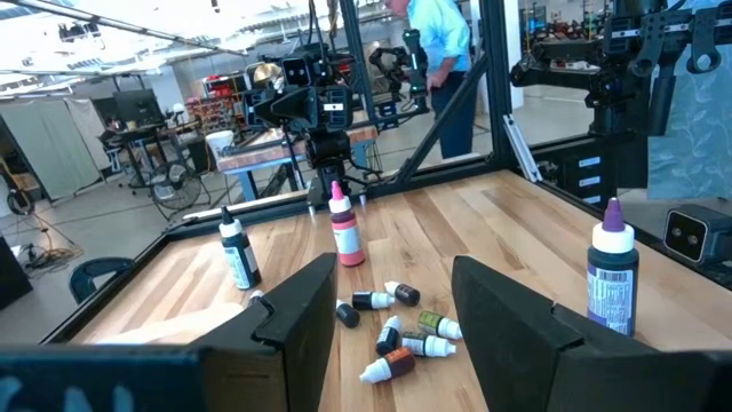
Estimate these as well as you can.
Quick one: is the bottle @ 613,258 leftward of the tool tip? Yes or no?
No.

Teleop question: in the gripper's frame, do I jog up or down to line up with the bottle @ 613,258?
Go down.

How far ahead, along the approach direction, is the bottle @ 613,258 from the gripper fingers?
About 15.5 centimeters along the axis.

